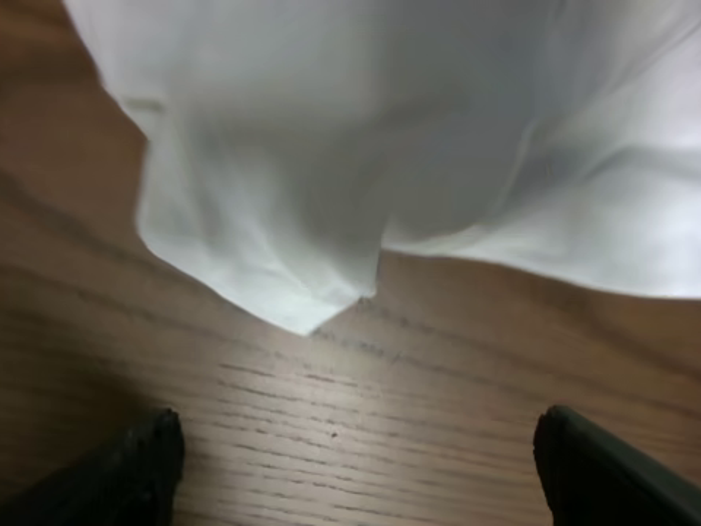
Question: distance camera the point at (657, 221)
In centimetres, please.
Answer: 14.7 centimetres

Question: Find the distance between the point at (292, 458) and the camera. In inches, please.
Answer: 7.1 inches

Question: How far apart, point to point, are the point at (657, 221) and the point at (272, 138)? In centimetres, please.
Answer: 12.5 centimetres

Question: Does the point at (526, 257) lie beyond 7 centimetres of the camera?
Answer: yes

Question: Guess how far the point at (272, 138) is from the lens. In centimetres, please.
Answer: 15.2 centimetres

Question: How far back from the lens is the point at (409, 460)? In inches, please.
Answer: 7.2 inches

